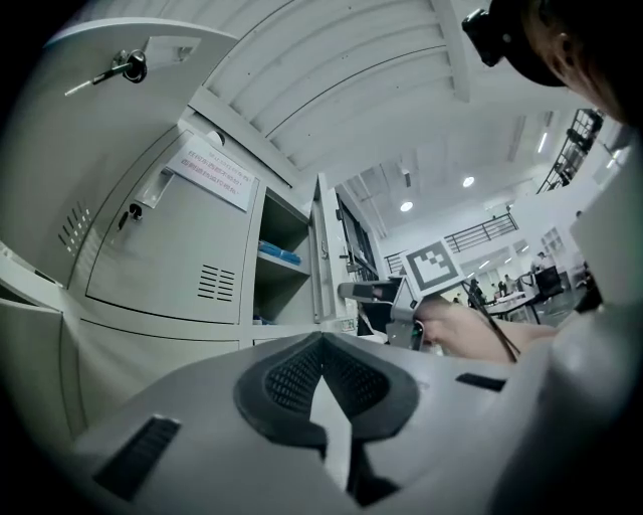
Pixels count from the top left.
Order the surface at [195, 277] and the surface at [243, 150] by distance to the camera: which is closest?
The surface at [195, 277] is the nearer one.
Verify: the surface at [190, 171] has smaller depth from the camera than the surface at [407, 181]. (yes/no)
yes
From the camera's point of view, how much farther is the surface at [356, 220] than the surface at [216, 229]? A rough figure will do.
My estimate is 5.06 metres.
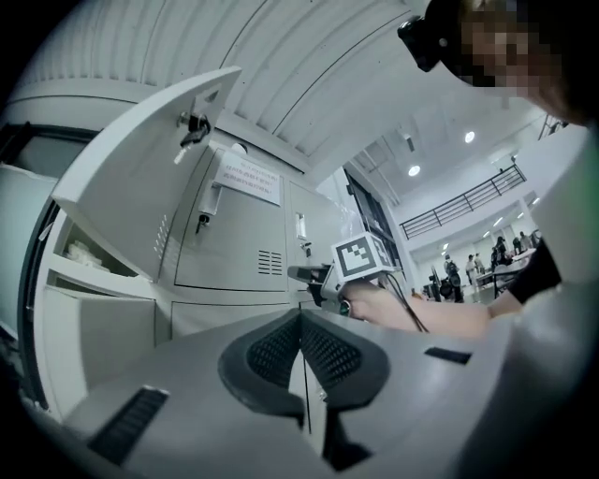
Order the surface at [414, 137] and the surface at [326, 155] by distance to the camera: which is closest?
The surface at [326, 155] is the nearer one.
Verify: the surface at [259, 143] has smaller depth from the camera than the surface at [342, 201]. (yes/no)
yes
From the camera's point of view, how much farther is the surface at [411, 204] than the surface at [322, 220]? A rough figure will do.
My estimate is 4.49 metres.
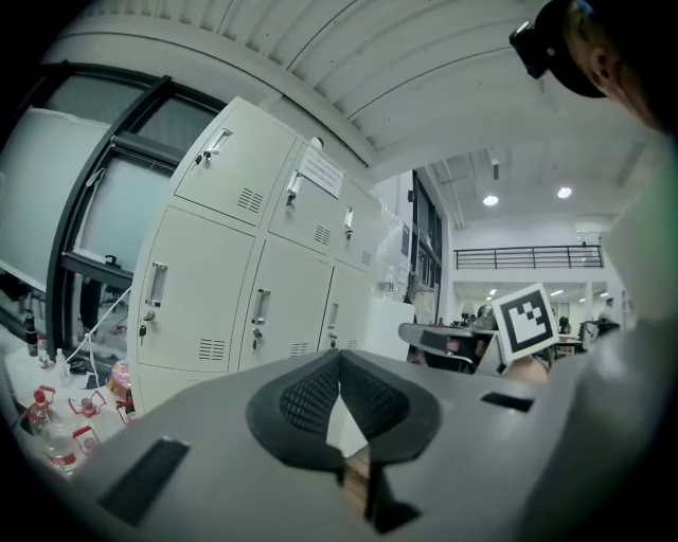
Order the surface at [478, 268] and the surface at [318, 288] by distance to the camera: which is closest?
The surface at [318, 288] is the nearer one.
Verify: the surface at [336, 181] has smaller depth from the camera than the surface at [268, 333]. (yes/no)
no
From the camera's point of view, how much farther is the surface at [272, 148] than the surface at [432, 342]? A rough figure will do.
My estimate is 0.30 metres.
